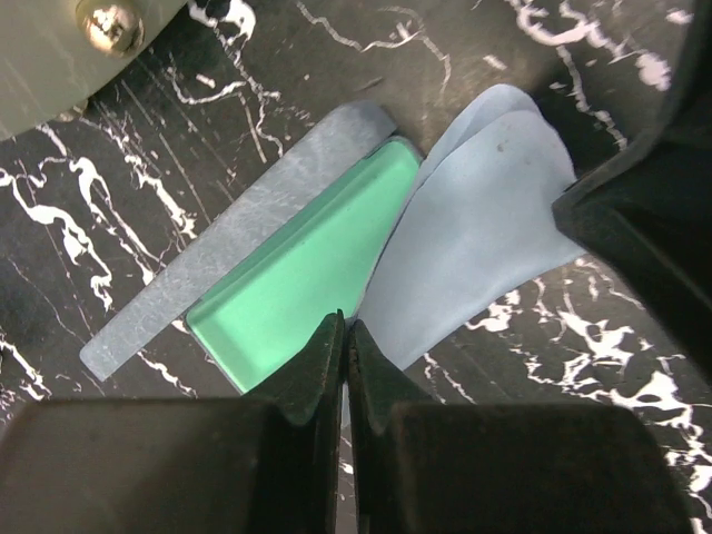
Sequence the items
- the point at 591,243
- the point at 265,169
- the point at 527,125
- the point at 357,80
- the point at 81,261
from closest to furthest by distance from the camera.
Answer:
the point at 591,243 → the point at 527,125 → the point at 357,80 → the point at 265,169 → the point at 81,261

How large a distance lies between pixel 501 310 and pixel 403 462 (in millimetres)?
200

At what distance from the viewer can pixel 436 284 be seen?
0.542 feet

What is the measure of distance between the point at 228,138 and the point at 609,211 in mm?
182

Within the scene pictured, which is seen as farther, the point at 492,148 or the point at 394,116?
the point at 394,116

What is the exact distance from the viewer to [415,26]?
0.19 m

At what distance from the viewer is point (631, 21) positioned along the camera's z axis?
170 mm

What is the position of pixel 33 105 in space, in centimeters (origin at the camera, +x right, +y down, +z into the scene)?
(-13.9, -7.3, 19.0)

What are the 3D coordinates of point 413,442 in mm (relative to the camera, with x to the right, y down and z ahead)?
(5, 13, 32)

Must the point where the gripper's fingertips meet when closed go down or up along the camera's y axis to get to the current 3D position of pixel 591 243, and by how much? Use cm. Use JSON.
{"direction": "up", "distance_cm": 2.7}

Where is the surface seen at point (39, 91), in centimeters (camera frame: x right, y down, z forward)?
(-13.2, -7.6, 18.4)

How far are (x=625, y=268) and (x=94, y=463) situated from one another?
5.37 inches

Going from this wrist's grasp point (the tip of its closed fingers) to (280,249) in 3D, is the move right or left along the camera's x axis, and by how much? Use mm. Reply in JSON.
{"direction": "left", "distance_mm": 35}

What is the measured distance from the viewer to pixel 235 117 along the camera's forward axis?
0.22 meters

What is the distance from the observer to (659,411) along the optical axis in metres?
0.21

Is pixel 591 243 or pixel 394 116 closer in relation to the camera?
pixel 591 243

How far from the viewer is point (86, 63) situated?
18.6 cm

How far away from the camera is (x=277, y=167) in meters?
0.14

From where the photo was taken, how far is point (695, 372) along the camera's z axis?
202mm

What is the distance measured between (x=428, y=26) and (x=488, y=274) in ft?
0.37

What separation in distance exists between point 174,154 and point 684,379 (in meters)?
0.28

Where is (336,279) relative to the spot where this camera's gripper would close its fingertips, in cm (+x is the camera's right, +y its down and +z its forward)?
(-0.4, -1.4, 8.7)

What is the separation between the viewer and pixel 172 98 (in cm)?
23.0

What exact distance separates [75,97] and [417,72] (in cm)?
16.0

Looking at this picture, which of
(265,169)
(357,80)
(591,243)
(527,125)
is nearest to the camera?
(591,243)

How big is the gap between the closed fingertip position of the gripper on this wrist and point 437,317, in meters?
0.04

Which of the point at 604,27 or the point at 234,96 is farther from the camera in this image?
the point at 234,96
